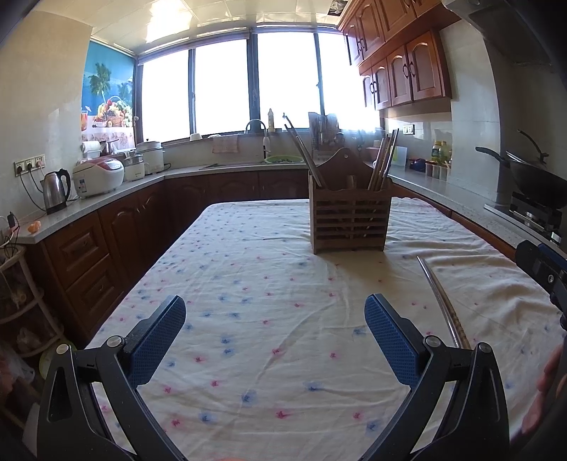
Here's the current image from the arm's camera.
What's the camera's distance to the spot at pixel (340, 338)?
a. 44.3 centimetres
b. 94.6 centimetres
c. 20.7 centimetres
c.
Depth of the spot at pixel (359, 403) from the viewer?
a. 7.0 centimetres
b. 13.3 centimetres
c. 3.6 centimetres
b.
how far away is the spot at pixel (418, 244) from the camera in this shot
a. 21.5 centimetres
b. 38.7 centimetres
b.
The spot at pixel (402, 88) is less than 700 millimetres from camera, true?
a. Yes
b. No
b.
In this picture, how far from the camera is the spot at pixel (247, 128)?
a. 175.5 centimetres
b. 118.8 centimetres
a.
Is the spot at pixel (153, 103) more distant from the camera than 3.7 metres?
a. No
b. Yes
a.
